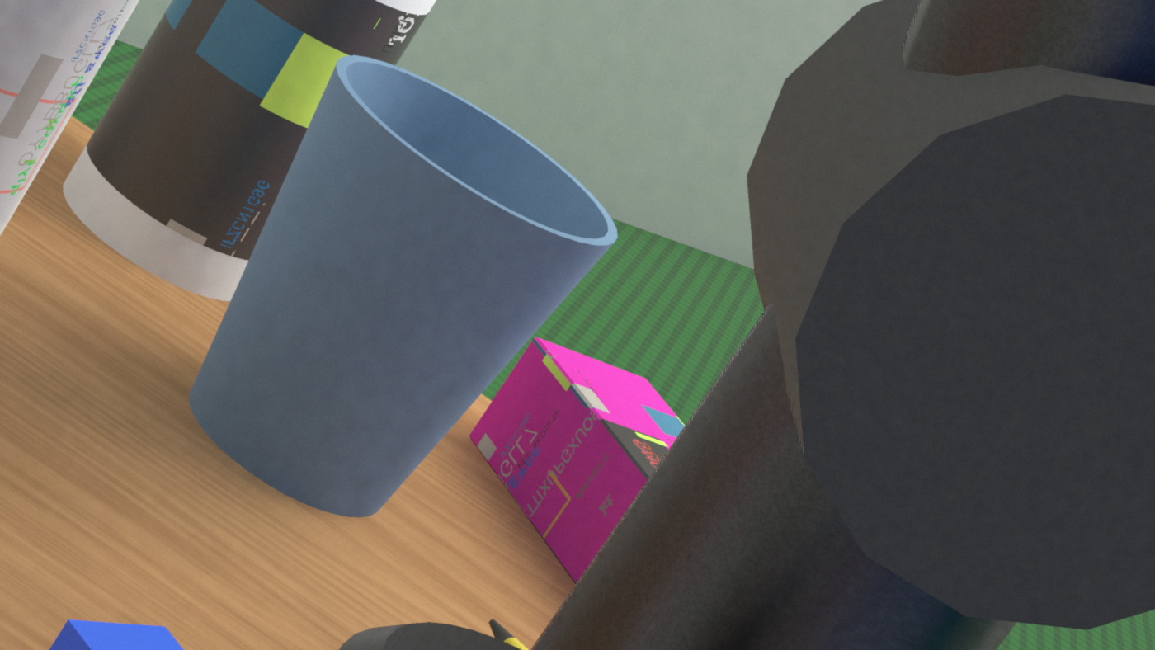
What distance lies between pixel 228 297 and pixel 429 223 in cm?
15.3

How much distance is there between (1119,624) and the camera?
152.75 inches

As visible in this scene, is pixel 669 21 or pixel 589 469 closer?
pixel 589 469

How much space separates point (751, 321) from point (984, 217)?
383.6 cm

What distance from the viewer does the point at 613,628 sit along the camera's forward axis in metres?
0.40

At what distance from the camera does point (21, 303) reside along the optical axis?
27.85 inches

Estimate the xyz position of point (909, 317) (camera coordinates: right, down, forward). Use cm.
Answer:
(4.4, -0.1, 35.4)

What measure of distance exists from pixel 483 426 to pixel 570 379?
3.8cm

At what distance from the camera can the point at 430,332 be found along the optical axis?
0.68 metres

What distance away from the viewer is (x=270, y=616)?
0.63 meters

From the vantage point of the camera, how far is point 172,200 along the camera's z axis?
0.78 meters

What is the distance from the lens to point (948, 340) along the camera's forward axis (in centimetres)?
35.5

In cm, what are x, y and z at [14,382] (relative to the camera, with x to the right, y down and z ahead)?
(-14.1, 1.4, 66.2)

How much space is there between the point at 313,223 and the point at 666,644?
309 millimetres

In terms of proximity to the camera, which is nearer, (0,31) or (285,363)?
(0,31)

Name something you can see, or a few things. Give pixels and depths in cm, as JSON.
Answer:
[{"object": "cup", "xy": [388, 287], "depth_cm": 67.2}]

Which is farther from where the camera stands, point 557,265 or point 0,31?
point 557,265

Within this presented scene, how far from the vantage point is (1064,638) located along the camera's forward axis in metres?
3.64
